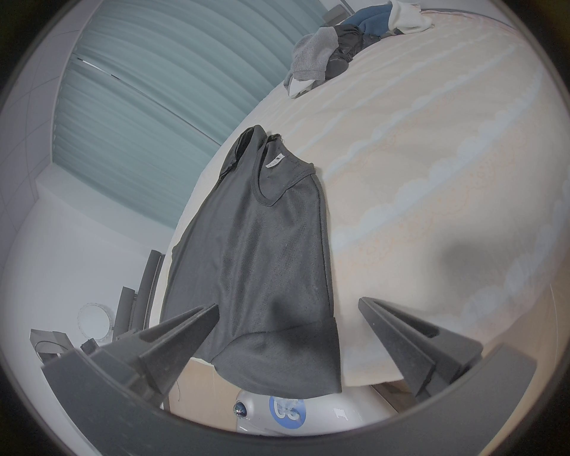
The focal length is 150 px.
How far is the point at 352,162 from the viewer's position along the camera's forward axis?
130 mm

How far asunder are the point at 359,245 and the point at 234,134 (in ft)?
3.65

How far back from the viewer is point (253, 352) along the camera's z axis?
0.11 metres

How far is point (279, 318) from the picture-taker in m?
0.11

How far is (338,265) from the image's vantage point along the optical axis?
10.2 centimetres

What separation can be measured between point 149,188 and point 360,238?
8.092 ft

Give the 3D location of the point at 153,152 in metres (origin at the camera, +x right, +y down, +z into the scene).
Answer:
(-1.482, -0.864, 1.301)

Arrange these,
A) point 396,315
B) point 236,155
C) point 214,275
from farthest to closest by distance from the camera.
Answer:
1. point 236,155
2. point 214,275
3. point 396,315

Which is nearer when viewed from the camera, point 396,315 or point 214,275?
point 396,315

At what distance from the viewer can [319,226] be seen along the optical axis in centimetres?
12.3

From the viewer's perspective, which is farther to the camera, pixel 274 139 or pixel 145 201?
pixel 145 201

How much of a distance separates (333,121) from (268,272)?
0.677 ft

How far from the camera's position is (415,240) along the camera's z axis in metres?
0.07

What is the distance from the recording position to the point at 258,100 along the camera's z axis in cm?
114.5

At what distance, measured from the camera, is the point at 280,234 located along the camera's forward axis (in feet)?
0.49

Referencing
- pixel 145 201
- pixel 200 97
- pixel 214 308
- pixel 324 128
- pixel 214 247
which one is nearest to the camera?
pixel 214 308

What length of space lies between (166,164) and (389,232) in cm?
214.3

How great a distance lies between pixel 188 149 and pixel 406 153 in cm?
190.0

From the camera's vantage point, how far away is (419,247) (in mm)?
69

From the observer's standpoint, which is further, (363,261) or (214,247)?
(214,247)

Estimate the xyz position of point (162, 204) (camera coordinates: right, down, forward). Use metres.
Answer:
(-1.783, -0.350, 1.866)

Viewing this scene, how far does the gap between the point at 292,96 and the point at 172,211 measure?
2.40 meters

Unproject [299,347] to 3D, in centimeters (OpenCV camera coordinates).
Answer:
(1.0, 8.1, 8.9)
